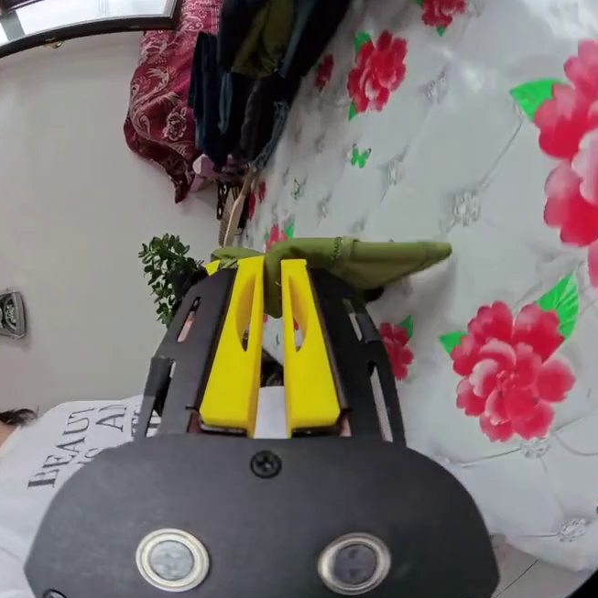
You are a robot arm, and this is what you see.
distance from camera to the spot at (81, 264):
1.14 meters
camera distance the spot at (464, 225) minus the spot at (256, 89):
-0.29 meters
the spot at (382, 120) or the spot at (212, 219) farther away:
the spot at (212, 219)
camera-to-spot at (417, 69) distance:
0.23 meters
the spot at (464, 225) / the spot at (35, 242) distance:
1.92 meters
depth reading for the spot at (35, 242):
0.99 meters
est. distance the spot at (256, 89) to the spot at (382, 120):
0.43 meters
